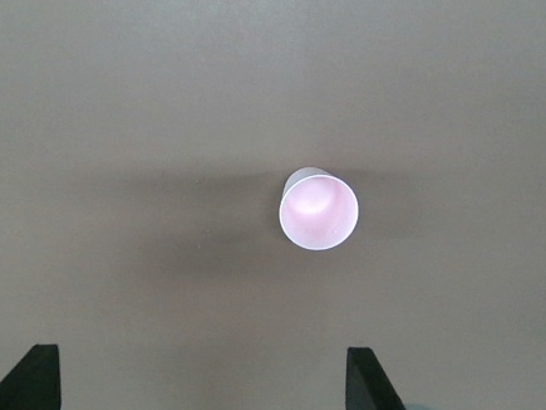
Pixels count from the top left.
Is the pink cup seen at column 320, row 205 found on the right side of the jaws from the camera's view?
Yep.

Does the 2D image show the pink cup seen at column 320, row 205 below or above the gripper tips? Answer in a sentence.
In the 2D image, the pink cup seen at column 320, row 205 is above the gripper tips.

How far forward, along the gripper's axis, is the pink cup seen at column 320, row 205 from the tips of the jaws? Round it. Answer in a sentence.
The approach depth from the fingertips to the pink cup seen at column 320, row 205 is about 38 centimetres.

